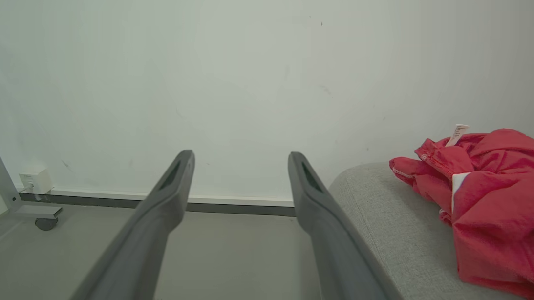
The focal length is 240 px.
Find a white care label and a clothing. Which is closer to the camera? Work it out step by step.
White care label: pixel (456, 137), depth ≈ 28.9 cm
Clothing: pixel (497, 203), depth ≈ 20.7 cm
Comparison: 20.7 < 28.9
Closer: clothing
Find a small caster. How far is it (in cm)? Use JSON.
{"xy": [46, 225], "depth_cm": 79.5}
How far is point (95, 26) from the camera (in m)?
0.642
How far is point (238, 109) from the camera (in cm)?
68.3
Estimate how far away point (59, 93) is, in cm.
74.3
